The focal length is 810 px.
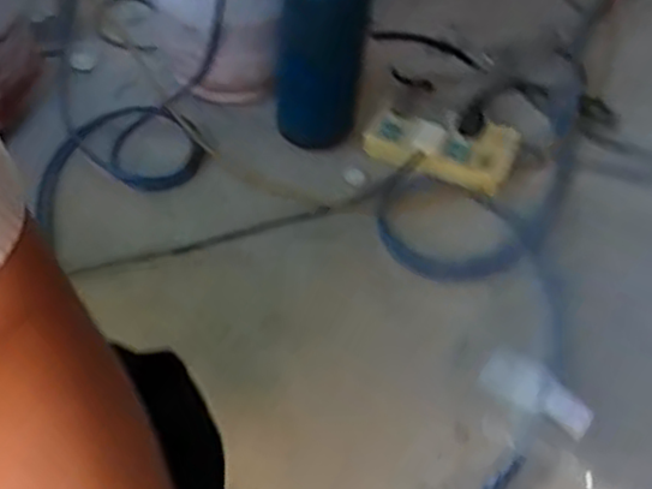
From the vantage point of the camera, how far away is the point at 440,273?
0.98 m

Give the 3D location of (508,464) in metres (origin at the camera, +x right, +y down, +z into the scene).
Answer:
(0.172, 0.210, 0.821)

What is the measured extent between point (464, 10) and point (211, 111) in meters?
0.41

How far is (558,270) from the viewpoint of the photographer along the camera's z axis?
1.00 m

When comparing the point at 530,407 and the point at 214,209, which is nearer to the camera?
the point at 530,407

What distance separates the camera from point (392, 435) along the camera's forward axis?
33.38 inches

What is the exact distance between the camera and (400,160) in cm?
105.8

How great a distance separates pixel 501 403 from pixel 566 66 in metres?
0.53

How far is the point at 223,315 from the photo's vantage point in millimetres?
916

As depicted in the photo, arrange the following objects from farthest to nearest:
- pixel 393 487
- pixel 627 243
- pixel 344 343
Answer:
1. pixel 627 243
2. pixel 344 343
3. pixel 393 487

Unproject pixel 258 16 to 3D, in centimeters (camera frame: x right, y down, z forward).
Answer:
(-8.0, -27.1, 94.5)

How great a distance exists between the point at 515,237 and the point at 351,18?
33.7 centimetres

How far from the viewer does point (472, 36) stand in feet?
3.95

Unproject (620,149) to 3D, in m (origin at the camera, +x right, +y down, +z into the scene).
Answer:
(0.379, -0.126, 1.114)

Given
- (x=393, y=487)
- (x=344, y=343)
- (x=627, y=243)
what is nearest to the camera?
(x=393, y=487)

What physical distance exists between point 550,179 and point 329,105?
0.995ft

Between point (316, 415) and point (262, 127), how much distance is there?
1.338ft

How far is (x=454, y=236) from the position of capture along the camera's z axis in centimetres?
101.4

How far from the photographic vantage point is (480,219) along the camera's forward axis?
104.3 centimetres

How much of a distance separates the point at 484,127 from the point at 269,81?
0.28 meters

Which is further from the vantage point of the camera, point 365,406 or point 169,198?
point 169,198

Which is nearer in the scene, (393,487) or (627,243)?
(393,487)

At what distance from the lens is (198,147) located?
40.48 inches
